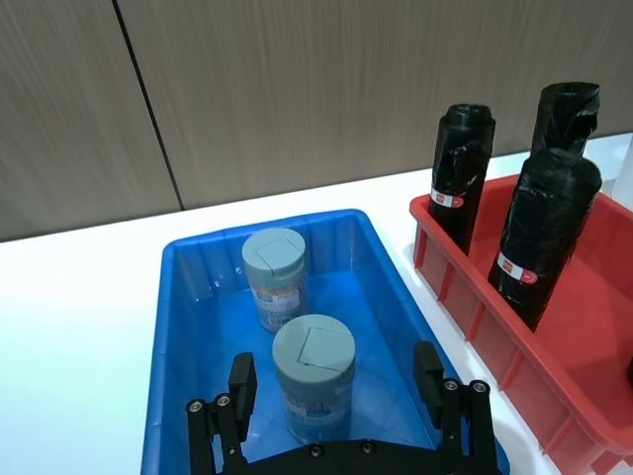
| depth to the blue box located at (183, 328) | 11 inches. |
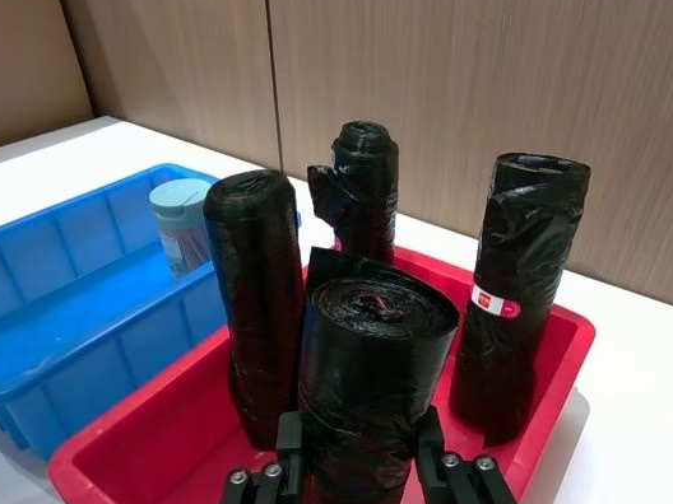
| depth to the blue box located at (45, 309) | 16 inches. |
